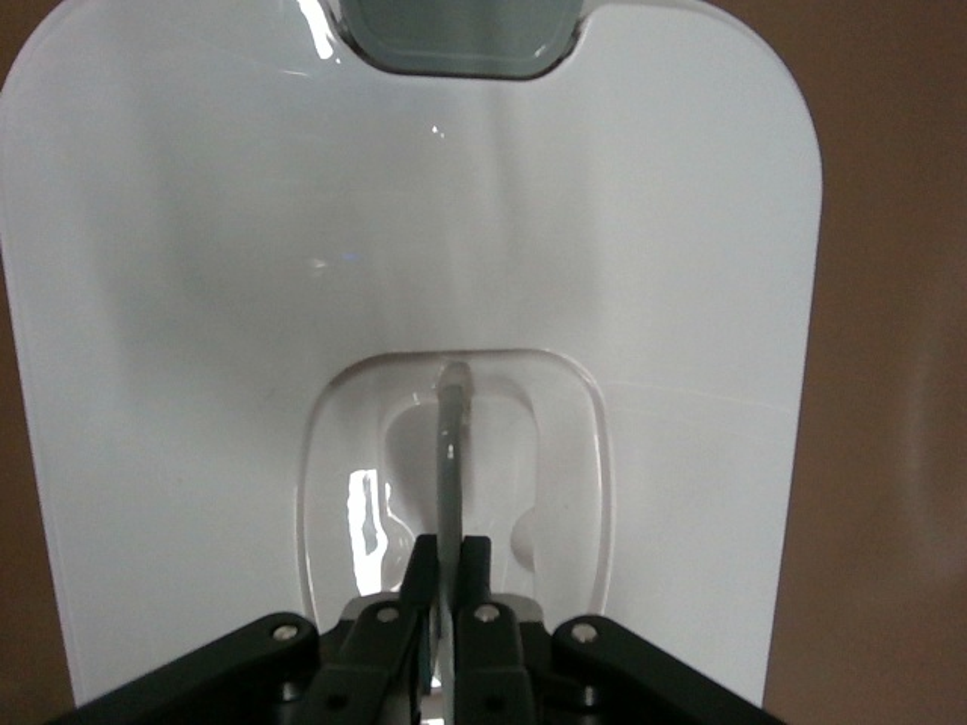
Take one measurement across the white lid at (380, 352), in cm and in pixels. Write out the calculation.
Physical size ≈ 22.7 cm
Opposite edges: (17, 352), (804, 352)
Size in the image = 804 - 17 = 787 px
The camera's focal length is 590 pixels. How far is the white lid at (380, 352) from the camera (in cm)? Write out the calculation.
Distance from the camera = focal length × physical size / size in the image = 590 × 22.7 / 787 = 17.0 cm
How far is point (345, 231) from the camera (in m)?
0.162
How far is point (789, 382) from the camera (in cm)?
19.2
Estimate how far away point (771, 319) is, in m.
0.186
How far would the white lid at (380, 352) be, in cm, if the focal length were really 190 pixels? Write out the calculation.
Distance from the camera = focal length × physical size / size in the image = 190 × 22.7 / 787 = 5.5 cm
